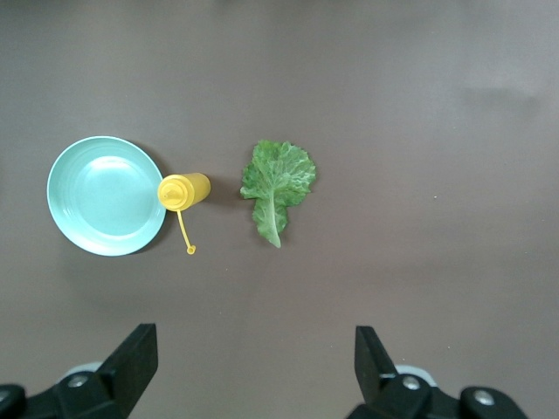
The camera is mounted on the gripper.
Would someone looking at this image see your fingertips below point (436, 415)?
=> No.
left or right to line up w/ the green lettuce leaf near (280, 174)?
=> Right.
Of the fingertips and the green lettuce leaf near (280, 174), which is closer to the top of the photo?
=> The green lettuce leaf near (280, 174) is nearer the top of the photo than the fingertips.
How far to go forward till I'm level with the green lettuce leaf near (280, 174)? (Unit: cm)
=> Around 39.9 centimeters to go.
